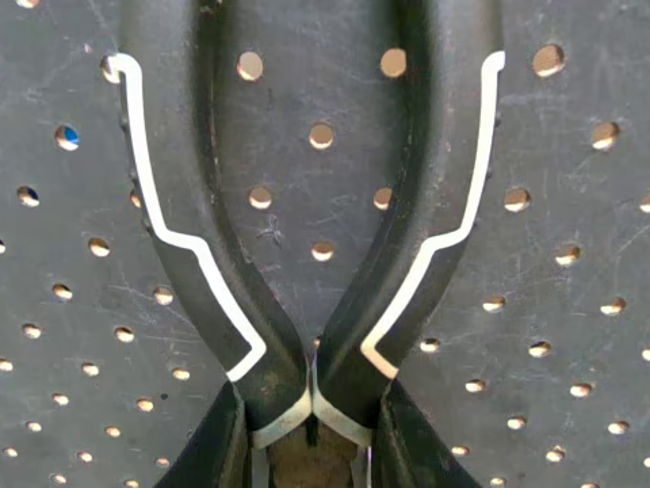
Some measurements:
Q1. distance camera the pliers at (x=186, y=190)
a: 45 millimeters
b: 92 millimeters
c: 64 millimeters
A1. c: 64 millimeters

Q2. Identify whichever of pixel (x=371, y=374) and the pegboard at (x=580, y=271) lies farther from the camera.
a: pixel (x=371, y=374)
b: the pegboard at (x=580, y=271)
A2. b: the pegboard at (x=580, y=271)

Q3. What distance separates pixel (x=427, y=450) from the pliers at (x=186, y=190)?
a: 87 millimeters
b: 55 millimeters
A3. b: 55 millimeters

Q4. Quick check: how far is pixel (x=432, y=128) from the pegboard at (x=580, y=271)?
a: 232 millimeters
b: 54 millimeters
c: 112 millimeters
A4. b: 54 millimeters

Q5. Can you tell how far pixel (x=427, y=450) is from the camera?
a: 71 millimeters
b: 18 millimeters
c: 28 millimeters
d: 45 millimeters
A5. a: 71 millimeters

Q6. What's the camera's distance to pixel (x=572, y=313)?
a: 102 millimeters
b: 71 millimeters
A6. a: 102 millimeters

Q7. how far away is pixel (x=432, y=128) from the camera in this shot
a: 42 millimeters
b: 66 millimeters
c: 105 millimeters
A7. b: 66 millimeters

